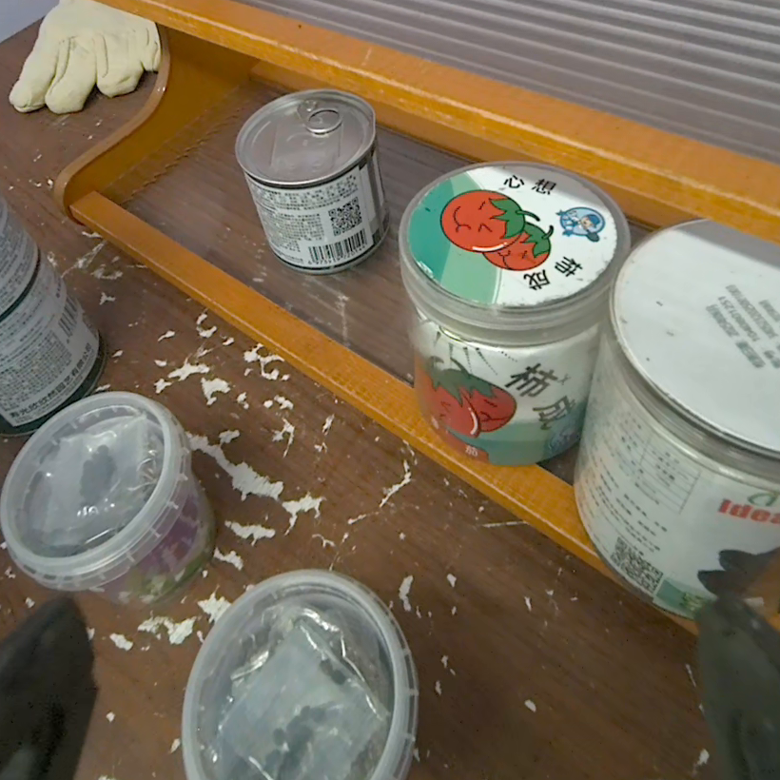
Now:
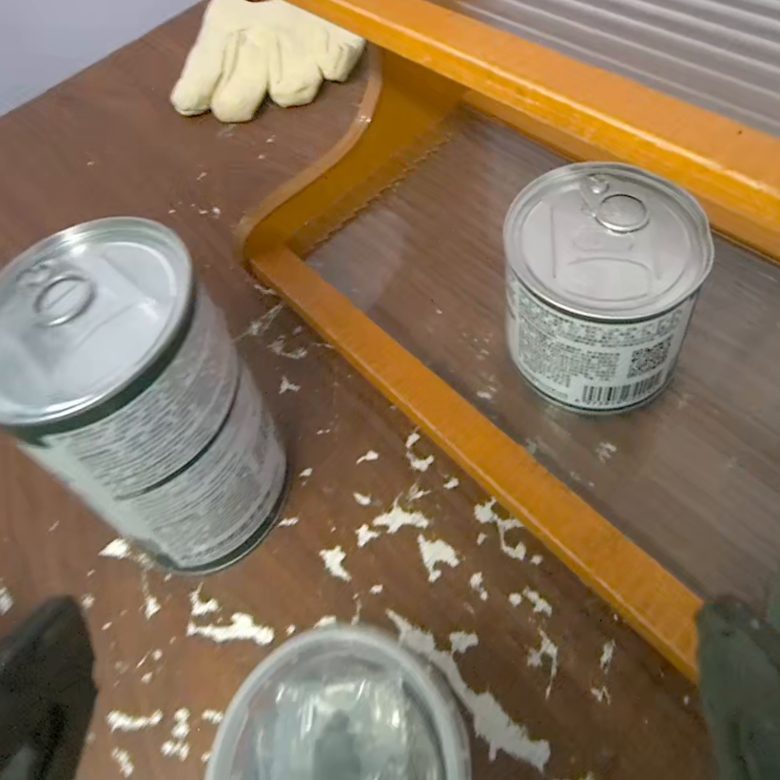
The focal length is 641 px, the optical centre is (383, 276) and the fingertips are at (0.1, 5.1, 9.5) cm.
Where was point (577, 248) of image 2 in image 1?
[288, 145]
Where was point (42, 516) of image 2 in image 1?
out of view
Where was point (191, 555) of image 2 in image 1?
[18, 412]
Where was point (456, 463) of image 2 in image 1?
[229, 324]
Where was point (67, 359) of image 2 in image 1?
out of view
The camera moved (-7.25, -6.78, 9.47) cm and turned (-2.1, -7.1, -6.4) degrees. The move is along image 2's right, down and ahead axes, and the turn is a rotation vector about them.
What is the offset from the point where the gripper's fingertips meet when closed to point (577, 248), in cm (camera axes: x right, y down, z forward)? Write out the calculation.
Match in image 1: (288, 145)
Lens distortion: small
With the camera's turn undone = (288, 145) rotated by (2.1, 7.1, 6.4) degrees = (384, 116)
Disparity in x = 384 - 577 = -193 px
Pixels from centre = 384 - 383 = 1 px
Depth = (focal length × move right - pixels from centre × move ahead) / disparity = (641 × (-7.25) - 1 × 9.47) / (-193) = (-4647.25 - 9.47) / (-193) = -4656.72 / (-193) = 24.1 cm
Right of the camera = (x - centre x) × depth / focal length = (577 - 383) × 24.1 / 641 = 7.3 cm
Down from the camera = (y - centre y) × depth / focal length = (248 - 276) × 24.1 / 641 = -1.1 cm
From the fingertips = (right, down, depth) - fingertips = (7.3, -1.1, 24.1) - (0.1, 5.1, 9.5) = (7.2, -6.2, 14.6) cm
Is that point where the fingertips would close? no
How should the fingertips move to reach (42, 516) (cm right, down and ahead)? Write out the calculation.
Match in image 1: out of view, so can't triangulate
Estimated depth ≈ 28.9 cm
Right of the camera ≈ -15.4 cm
Down from the camera ≈ 10.1 cm
From the fingertips = (right, down, depth) - fingertips = (-15.4, 10.1, 28.9) - (0.1, 5.1, 9.5) = (-15.5, 5.0, 19.4) cm
Is that point where the fingertips would close? no
